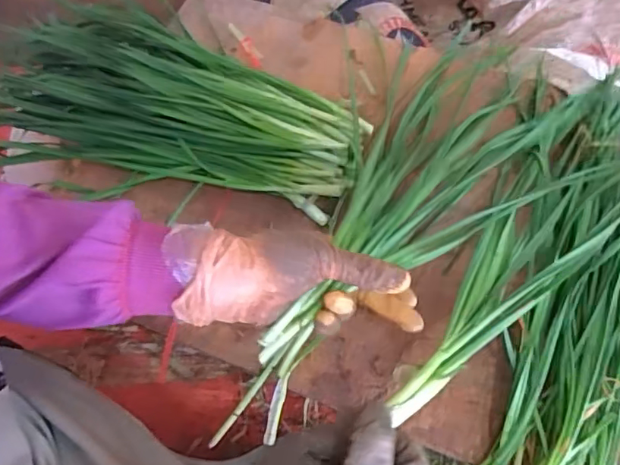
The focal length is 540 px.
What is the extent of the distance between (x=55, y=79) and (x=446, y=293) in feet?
1.53

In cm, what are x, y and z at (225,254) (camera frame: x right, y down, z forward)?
(-5.5, 1.4, 35.3)

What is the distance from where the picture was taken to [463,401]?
0.46 meters

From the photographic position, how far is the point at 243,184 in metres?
0.52

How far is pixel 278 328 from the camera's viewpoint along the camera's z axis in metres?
0.37

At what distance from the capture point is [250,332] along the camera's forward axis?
18.92 inches

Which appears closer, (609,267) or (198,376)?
(609,267)

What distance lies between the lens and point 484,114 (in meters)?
0.56

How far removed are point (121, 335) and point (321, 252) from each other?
56.7 centimetres

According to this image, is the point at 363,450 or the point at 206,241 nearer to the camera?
the point at 363,450

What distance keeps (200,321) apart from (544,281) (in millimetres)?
253

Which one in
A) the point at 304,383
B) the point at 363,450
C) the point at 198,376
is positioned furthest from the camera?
the point at 198,376

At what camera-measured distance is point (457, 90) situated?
575mm

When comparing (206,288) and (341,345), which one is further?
(341,345)

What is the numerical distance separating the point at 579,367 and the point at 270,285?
10.66 inches

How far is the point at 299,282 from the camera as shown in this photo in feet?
1.18

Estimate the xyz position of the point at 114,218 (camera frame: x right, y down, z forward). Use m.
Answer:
(-0.129, -0.009, 0.354)

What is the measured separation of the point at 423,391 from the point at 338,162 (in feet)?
0.80

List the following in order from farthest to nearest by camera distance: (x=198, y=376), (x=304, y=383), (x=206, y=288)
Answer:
(x=198, y=376), (x=304, y=383), (x=206, y=288)

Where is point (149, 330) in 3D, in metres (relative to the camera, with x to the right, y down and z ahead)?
(-0.246, 0.150, 0.825)

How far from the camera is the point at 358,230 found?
407mm

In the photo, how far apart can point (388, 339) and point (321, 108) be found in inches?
8.97

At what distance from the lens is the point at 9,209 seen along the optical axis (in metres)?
0.34
